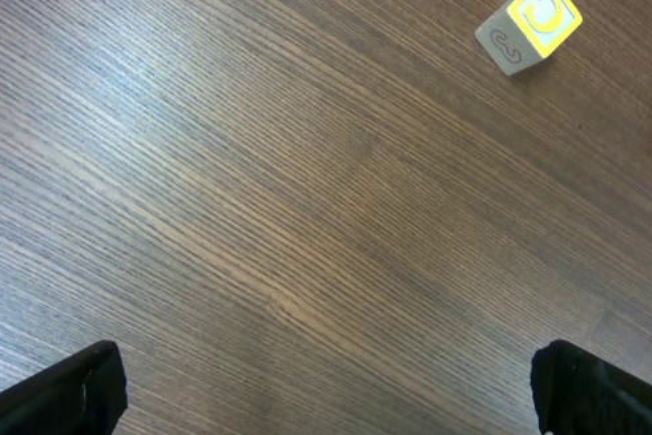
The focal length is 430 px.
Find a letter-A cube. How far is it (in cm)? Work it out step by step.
Location: (531, 24)
Edges: (508, 0), (552, 52)
Span in pixels = √((552 − 508)² + (52 − 0)²) = 68 px
Actual span ≈ 3.1 cm
Distance from the camera = focal length × actual span ÷ span in pixels = 430 × 3.1 ÷ 68 = 19.6 cm
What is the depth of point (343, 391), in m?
0.217
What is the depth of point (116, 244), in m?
0.196
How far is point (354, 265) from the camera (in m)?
0.217
